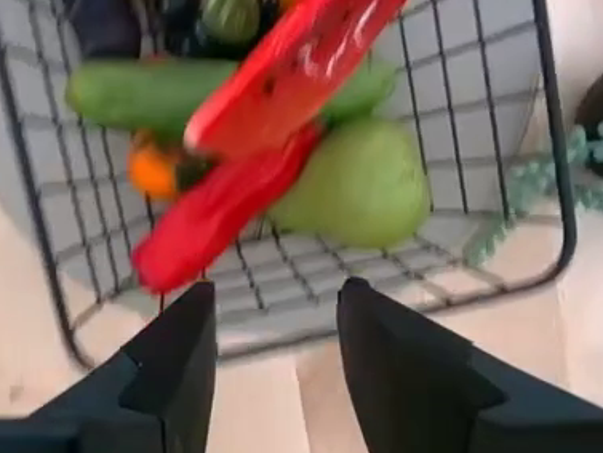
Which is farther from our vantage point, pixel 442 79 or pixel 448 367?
pixel 442 79

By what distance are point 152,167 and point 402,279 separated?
0.185 meters

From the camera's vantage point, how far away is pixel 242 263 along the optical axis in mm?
333

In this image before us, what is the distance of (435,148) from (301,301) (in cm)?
13.4

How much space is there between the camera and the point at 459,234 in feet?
1.214

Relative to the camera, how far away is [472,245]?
37.2 cm

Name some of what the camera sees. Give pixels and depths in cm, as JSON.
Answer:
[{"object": "red chili", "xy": [223, 205], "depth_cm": 27.2}, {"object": "green pear", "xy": [351, 180], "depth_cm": 27.1}, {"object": "green cucumber", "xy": [176, 93], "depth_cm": 24.8}, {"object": "red watermelon slice", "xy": [311, 36], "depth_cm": 21.0}]

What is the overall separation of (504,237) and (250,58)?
9.56 inches

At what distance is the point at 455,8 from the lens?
35.5 centimetres

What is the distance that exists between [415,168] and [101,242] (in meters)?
0.189

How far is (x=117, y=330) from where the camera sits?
31.9cm

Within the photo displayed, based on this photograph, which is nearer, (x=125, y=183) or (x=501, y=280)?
(x=125, y=183)

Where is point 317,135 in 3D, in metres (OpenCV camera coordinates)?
(0.007, -0.048, 0.280)

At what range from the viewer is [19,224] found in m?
0.300

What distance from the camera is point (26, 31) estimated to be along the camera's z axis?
291mm

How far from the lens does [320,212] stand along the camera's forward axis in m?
0.280

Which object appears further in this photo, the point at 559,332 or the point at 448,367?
the point at 559,332

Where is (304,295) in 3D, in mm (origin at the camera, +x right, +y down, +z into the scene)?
(1, 45, 346)
